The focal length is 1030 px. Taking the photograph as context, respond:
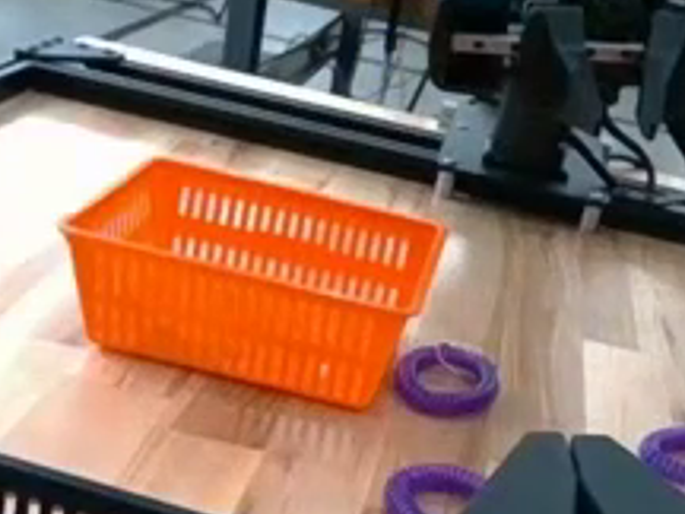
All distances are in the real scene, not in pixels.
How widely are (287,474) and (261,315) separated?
2.73 inches

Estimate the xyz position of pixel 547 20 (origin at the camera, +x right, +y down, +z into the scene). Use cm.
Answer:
(10.8, -12.3, 53.4)

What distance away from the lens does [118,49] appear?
0.87 meters

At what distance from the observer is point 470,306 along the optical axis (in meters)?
0.57

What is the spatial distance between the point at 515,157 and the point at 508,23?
20.0 cm

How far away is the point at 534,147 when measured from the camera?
739 millimetres

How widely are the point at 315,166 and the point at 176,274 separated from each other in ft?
1.08

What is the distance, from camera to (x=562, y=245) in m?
0.69

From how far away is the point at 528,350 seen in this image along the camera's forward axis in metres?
0.53

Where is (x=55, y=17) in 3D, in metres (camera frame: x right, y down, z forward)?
(-0.986, -0.833, 3.821)

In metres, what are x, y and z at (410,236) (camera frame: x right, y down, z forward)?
(0.036, -0.010, 0.518)

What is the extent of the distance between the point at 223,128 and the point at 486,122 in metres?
0.20

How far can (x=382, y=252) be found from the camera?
525 millimetres

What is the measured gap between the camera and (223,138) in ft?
2.55

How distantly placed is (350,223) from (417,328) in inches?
2.57

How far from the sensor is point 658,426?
0.48 metres

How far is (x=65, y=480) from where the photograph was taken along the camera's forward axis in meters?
0.29

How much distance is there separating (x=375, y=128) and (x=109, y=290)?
39.5cm
